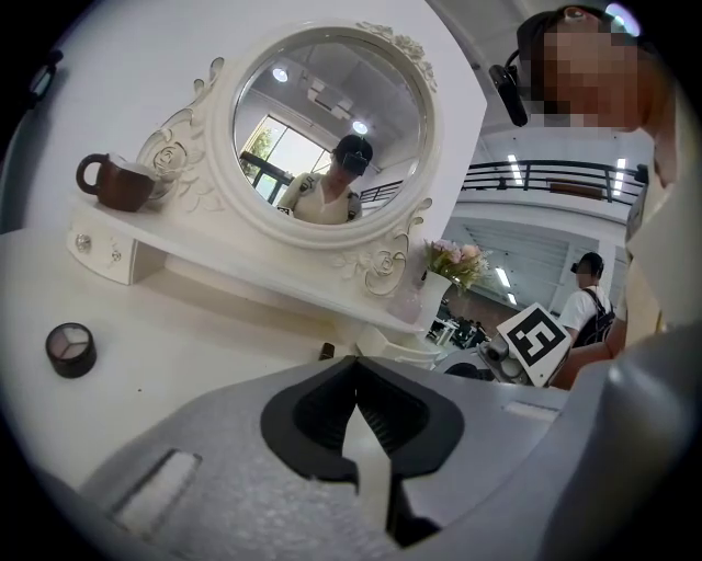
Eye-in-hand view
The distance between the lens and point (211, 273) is 25.9 centimeters.
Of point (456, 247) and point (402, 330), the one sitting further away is point (456, 247).
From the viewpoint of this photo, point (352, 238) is 35.4 centimeters away.
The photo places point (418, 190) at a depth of 38.8 centimeters.
